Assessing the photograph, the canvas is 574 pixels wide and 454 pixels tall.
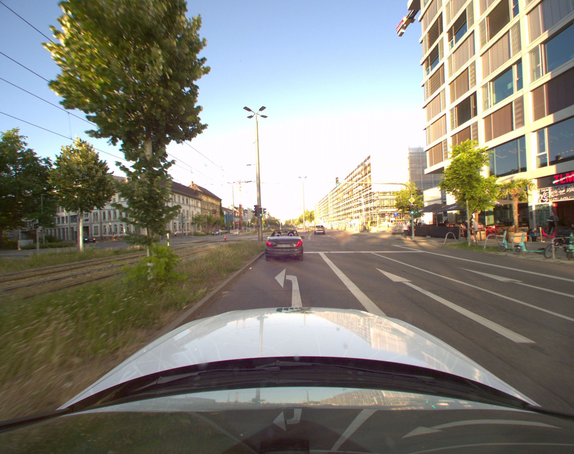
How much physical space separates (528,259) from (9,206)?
60.4 metres

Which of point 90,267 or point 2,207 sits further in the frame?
point 2,207

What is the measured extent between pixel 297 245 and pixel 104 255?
1216cm

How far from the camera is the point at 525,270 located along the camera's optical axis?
6.98 meters

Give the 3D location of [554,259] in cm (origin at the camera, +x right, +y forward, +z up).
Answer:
(1056, 862, -134)

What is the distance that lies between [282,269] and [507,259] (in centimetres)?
961

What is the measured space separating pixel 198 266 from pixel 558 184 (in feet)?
81.0

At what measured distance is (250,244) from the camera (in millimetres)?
13969

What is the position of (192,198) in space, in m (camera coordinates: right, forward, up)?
(-31.32, 68.06, 8.52)

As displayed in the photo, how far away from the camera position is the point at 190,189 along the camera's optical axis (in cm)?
7311

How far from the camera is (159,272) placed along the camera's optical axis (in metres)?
4.35

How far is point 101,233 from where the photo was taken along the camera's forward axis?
186 ft

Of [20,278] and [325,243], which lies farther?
[325,243]

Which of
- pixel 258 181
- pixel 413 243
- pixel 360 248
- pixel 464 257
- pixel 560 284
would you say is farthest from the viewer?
pixel 258 181

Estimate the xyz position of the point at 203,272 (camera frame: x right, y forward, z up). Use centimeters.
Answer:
(-249, 610, -130)

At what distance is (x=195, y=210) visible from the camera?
70271mm

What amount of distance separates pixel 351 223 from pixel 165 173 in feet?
149

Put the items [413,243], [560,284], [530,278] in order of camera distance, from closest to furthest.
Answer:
[560,284] < [530,278] < [413,243]

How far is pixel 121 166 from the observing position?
4.33 m

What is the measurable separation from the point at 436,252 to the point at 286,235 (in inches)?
327

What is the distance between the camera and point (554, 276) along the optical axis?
612 cm

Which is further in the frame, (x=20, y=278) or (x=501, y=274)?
(x=20, y=278)

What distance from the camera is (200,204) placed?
74168 millimetres
